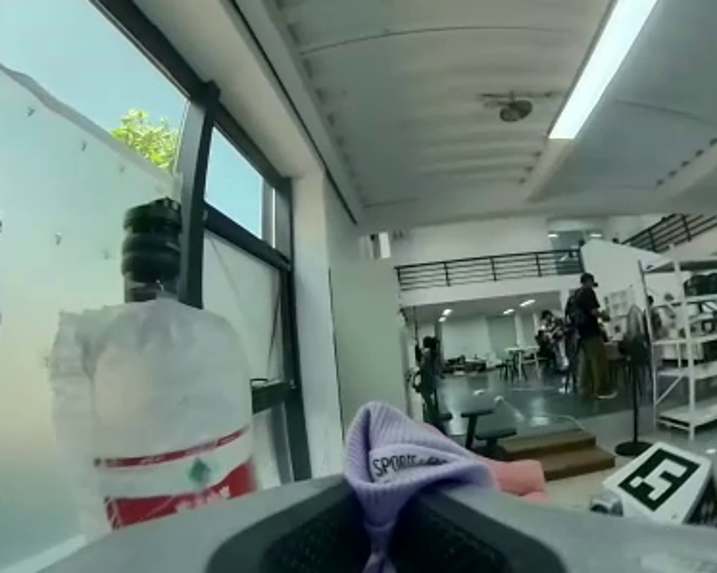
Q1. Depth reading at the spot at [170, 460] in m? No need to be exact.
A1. 0.2 m

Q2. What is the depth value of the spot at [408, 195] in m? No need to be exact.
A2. 3.1 m

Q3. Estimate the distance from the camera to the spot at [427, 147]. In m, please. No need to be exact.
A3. 2.3 m

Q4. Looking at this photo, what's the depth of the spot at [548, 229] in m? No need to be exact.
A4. 3.8 m

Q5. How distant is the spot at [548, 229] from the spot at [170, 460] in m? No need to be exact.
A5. 4.7 m

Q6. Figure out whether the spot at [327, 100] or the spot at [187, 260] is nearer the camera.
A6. the spot at [187, 260]

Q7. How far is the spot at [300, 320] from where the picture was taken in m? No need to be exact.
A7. 1.9 m

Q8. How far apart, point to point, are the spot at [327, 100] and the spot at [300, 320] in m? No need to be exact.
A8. 1.5 m

